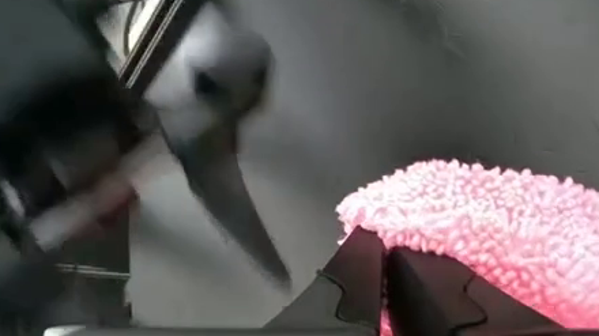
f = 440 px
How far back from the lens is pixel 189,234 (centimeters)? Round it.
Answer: ~41 cm
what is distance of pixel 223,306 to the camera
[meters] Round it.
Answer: ~0.34 m
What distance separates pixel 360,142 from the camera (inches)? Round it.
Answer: ~10 in
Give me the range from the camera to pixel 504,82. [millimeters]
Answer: ~197 mm
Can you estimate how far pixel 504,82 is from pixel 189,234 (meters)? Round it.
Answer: ~0.30 m
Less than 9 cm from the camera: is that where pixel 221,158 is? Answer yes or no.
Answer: no
